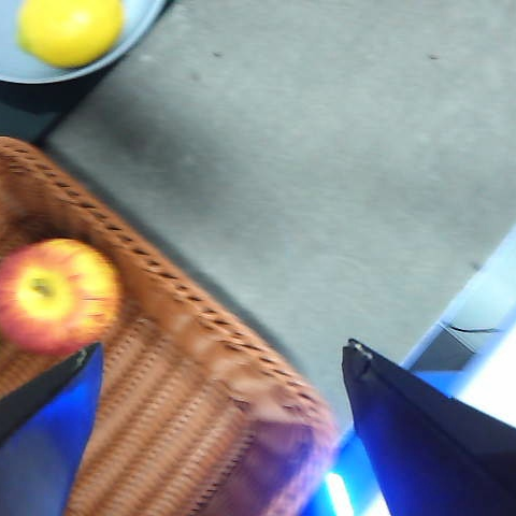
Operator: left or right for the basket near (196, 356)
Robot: left
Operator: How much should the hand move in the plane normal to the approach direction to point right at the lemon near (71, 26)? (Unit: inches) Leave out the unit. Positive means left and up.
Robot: 4.1, 4.1
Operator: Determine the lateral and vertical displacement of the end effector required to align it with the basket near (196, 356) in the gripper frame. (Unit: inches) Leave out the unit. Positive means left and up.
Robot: 0.8, -4.3
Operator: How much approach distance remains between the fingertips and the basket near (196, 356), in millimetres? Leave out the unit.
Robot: 175
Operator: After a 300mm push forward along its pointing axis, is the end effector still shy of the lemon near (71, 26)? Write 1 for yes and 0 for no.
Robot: 0
